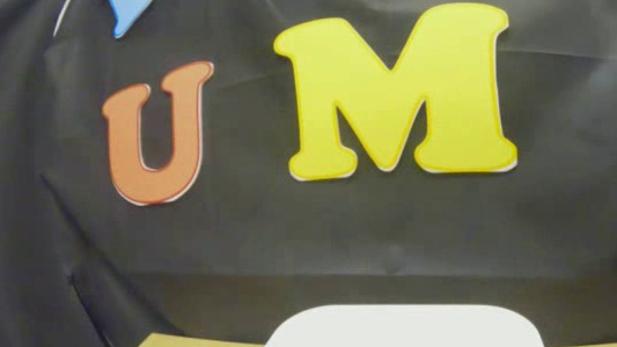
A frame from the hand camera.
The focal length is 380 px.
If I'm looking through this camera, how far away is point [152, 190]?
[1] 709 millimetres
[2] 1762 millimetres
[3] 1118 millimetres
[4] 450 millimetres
[1] 709 millimetres

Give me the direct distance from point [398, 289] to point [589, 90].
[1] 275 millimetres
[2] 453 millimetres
[2] 453 millimetres

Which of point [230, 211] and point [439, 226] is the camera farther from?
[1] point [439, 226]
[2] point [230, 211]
[2] point [230, 211]

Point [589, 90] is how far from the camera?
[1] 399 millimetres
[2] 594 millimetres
[1] 399 millimetres

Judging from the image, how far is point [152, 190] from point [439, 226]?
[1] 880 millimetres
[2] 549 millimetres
[2] 549 millimetres

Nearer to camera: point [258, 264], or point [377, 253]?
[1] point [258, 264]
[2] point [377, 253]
[2] point [377, 253]

